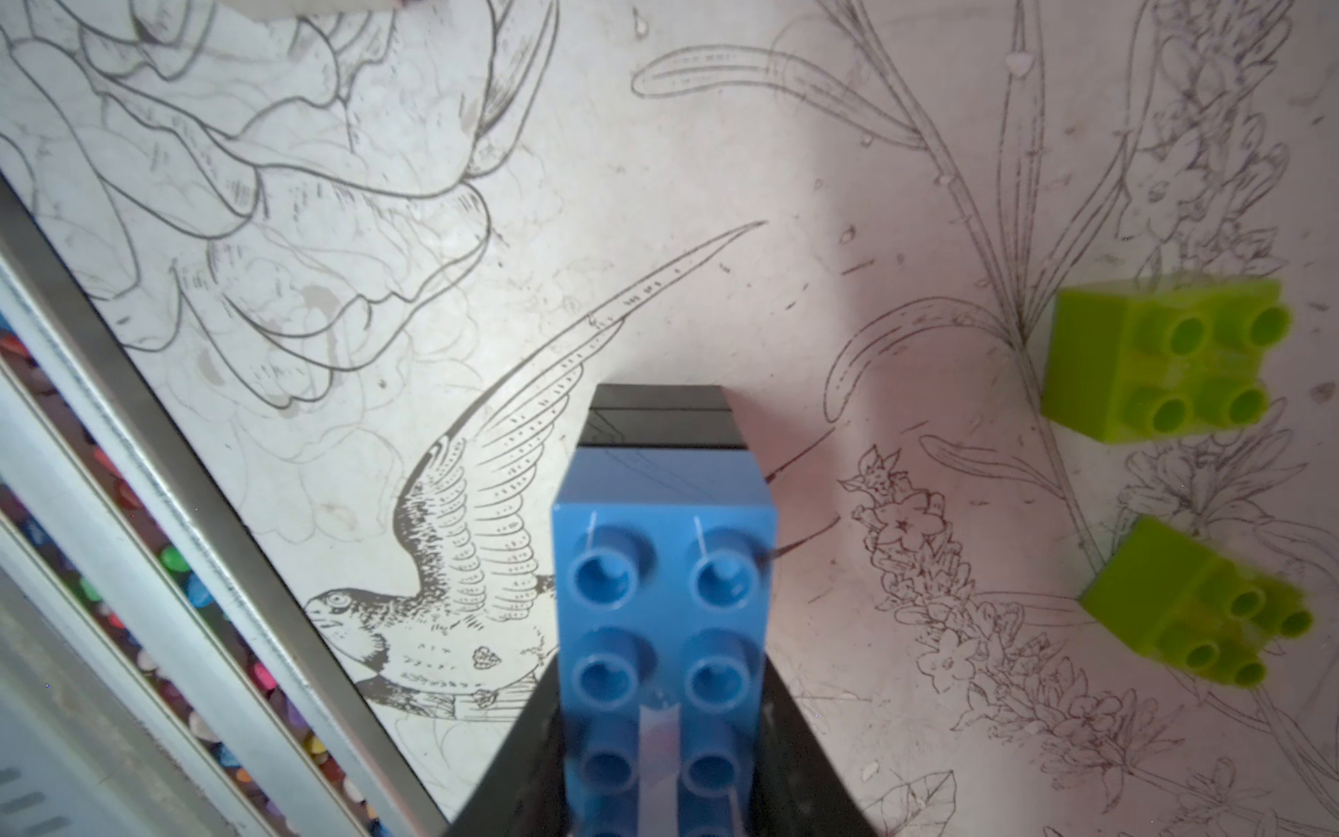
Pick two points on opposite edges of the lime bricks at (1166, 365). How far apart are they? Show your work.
Real size ≈ 3.0 cm
Opposite edges: (1163, 288), (1170, 437)
Size in the image = √((1170 − 1163)² + (437 − 288)²) = 149 px
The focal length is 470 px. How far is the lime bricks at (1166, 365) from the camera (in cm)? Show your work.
Depth = focal length × real size ÷ size in the image = 470 × 3.0 ÷ 149 = 9.5 cm
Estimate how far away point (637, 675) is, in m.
0.067
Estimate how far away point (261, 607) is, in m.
0.138
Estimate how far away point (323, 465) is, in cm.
12.6
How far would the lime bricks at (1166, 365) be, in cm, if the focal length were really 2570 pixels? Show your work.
Depth = focal length × real size ÷ size in the image = 2570 × 3.0 ÷ 149 = 51.7 cm
